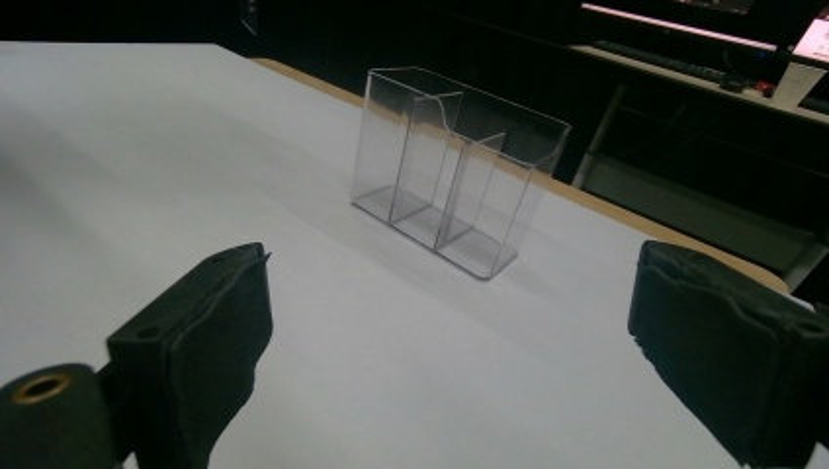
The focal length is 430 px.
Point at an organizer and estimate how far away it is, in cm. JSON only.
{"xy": [456, 145], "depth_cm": 25.4}
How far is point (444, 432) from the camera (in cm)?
18.2
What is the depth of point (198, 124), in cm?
39.1
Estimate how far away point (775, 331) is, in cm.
5.8
